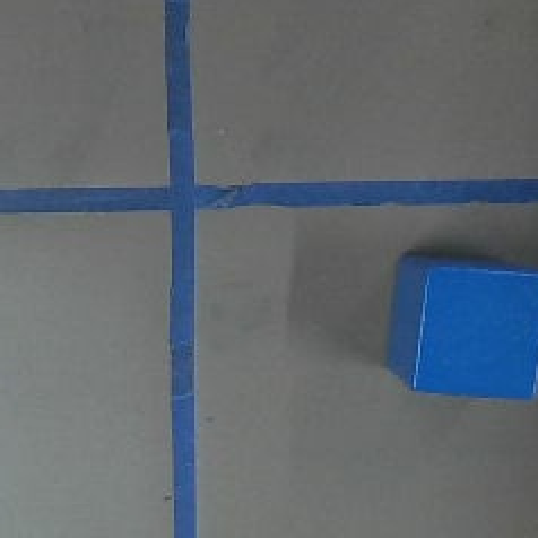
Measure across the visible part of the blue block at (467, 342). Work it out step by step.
Real size ~ 5.0 cm
Edges: (462, 394), (476, 263)
Size in the image = sqrt((476 - 462)**2 + (394 - 263)**2) = 132 px
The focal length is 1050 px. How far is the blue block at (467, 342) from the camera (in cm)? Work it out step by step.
Distance from the camera = focal length * real size / size in the image = 1050 * 5.0 / 132 = 39.8 cm
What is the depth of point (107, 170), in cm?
43.5
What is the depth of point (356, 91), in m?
0.43
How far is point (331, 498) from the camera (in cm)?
46.9
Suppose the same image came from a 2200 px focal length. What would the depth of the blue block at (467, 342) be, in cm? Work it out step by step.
Distance from the camera = focal length * real size / size in the image = 2200 * 5.0 / 132 = 83.3 cm
